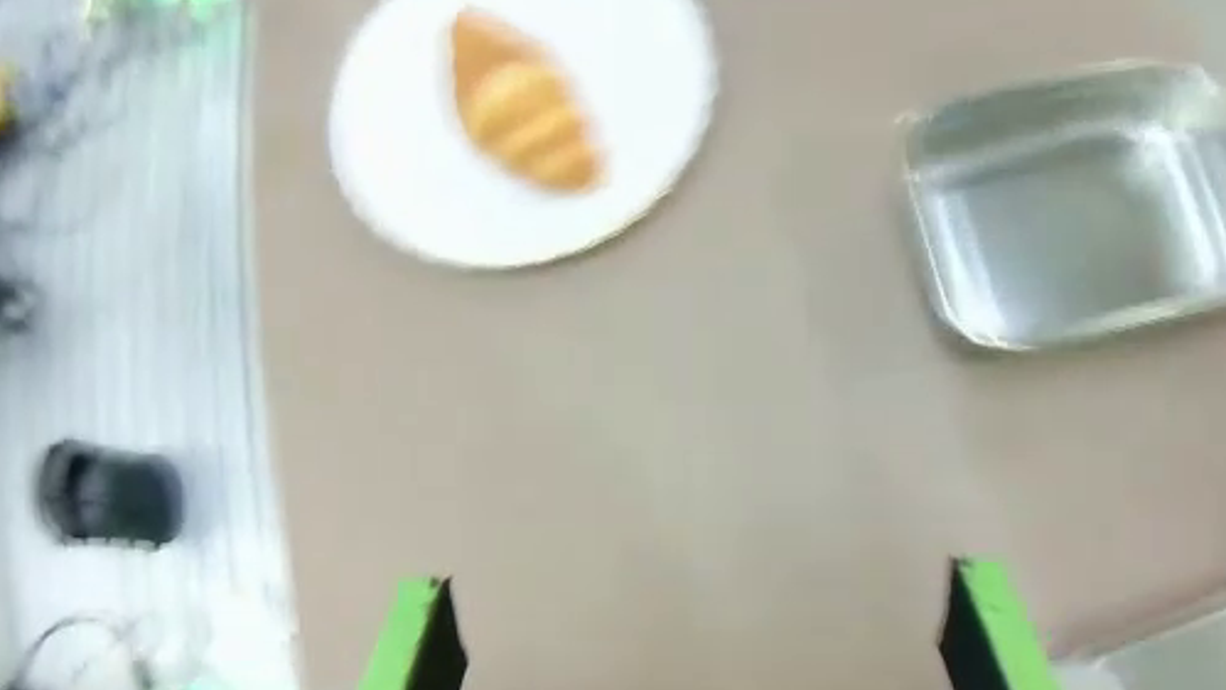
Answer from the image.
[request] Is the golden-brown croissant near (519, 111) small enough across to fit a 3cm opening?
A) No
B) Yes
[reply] A)
